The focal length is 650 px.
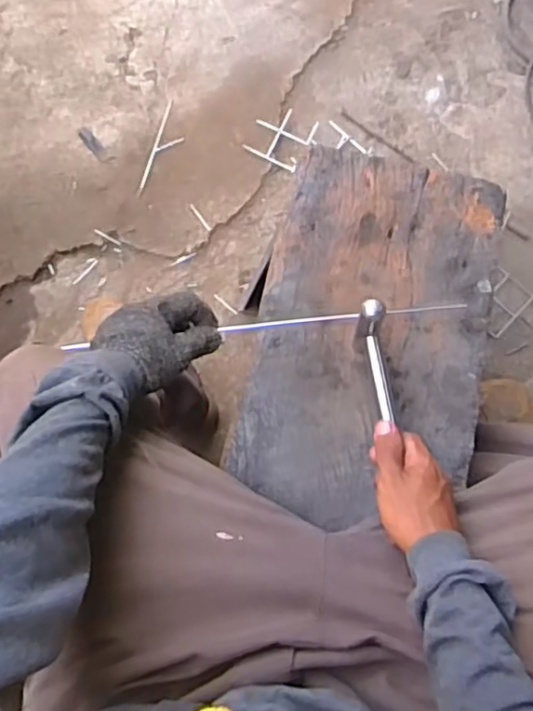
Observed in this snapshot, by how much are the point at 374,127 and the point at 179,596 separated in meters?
0.971

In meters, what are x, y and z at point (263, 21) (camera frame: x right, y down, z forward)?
(-0.006, -0.668, 1.282)

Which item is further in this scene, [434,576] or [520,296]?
[520,296]

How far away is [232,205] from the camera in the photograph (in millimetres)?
1187

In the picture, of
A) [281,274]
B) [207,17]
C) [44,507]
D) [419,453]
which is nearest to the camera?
[44,507]

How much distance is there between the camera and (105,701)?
48.5 cm

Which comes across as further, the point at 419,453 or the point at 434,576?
the point at 419,453

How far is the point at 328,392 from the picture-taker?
0.687 m

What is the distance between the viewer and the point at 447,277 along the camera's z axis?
72.6cm

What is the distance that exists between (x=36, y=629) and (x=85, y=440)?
0.534ft

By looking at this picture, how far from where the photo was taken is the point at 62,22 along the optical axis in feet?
4.184

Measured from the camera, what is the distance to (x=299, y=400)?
0.685 m

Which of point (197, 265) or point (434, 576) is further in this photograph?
point (197, 265)

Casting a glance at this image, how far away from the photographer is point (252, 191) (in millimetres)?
1196

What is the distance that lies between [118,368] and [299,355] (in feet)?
0.711

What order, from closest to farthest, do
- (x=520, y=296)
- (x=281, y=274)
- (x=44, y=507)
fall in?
(x=44, y=507)
(x=281, y=274)
(x=520, y=296)

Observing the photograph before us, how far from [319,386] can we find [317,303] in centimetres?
9.2

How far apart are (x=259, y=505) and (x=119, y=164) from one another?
82.9 centimetres

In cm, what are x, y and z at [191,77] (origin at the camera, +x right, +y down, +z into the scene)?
(-14.7, -54.1, 125.2)

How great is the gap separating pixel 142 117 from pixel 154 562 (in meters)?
0.937

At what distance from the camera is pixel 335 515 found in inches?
25.73

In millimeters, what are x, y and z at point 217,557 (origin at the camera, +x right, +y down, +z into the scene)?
(-41, 169, 551)

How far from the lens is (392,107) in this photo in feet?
4.056
